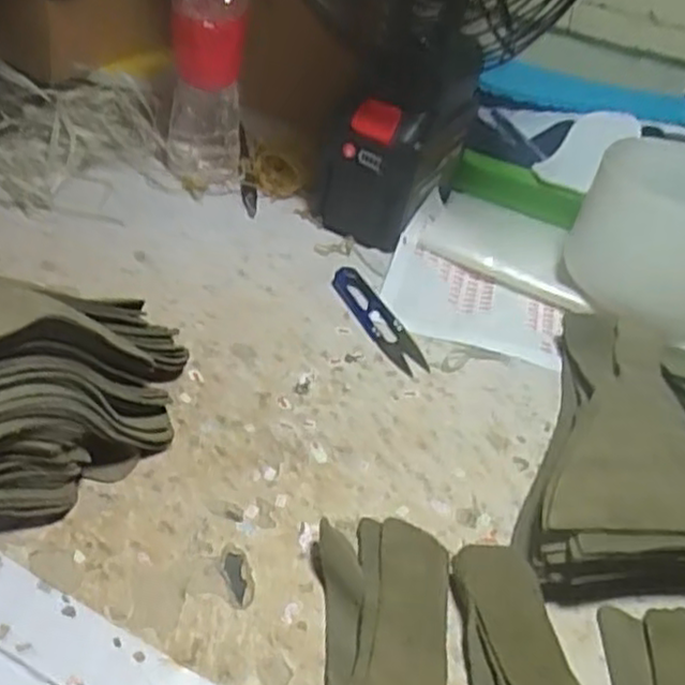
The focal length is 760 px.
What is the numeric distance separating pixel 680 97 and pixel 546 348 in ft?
1.064

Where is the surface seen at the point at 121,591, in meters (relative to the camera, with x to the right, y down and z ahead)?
(-0.104, 0.117, 0.339)

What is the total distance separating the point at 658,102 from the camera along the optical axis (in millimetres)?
722

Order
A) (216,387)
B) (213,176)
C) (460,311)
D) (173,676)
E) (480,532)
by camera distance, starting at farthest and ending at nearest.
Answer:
(213,176)
(460,311)
(216,387)
(480,532)
(173,676)

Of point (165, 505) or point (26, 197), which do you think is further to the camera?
point (26, 197)

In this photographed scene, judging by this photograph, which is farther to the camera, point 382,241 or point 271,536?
point 382,241

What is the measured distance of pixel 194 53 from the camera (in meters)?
0.574

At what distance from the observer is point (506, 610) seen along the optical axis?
0.354 metres

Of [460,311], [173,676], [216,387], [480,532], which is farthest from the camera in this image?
[460,311]

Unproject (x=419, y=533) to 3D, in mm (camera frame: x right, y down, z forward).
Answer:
(38, 98, 389)

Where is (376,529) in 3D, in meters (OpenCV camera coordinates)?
(0.016, 0.096, 0.391)

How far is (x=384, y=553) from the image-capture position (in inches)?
14.70

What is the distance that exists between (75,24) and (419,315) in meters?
0.431

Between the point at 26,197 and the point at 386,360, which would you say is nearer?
the point at 386,360

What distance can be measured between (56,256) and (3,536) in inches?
9.12

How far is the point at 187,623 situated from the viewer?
33.2 cm

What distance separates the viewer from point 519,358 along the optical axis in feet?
1.709

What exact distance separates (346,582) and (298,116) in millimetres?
511

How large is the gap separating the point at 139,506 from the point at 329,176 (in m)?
0.307

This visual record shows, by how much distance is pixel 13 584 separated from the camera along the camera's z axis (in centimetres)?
33.0

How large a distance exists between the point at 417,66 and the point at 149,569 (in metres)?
0.376

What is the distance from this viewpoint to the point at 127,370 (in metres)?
0.396

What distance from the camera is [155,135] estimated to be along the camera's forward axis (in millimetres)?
648
